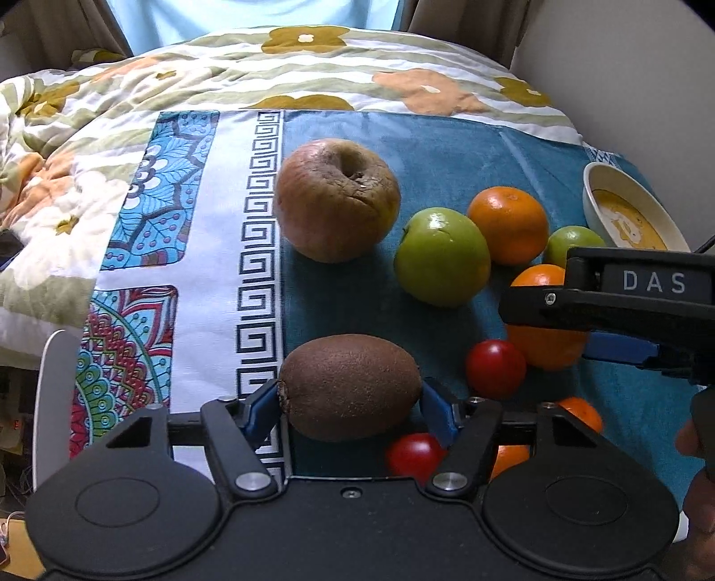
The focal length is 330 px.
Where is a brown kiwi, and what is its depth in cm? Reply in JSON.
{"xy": [343, 388], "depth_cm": 12.6}
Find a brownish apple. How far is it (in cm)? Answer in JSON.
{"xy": [336, 202], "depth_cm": 15.6}
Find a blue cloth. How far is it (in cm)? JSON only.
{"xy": [443, 160], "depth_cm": 27.0}
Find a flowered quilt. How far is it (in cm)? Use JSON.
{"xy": [279, 65], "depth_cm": 71.2}
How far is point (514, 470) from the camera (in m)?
0.061
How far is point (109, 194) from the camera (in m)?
0.463
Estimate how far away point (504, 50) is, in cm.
102.7
